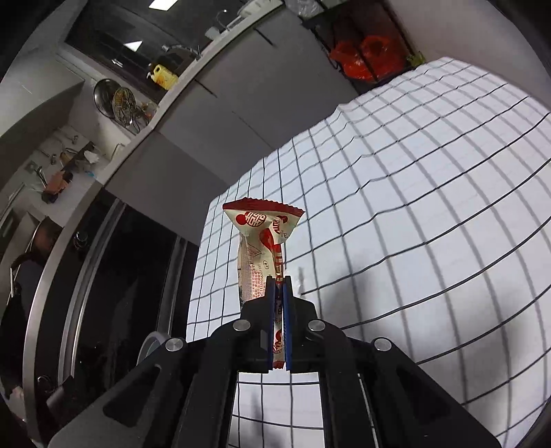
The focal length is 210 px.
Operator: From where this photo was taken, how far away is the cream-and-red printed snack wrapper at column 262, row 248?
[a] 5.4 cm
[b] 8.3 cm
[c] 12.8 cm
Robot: c
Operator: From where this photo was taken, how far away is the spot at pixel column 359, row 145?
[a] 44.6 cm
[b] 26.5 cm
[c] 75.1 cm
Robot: b
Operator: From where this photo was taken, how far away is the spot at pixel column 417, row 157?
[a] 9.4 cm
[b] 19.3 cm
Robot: b
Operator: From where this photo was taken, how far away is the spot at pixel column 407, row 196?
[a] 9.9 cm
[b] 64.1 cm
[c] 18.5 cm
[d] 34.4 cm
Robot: c
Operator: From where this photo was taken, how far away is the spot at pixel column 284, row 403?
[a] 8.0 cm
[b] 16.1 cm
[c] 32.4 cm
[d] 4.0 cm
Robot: b
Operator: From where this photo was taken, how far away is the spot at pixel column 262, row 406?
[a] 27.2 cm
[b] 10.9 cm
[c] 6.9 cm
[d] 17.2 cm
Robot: d
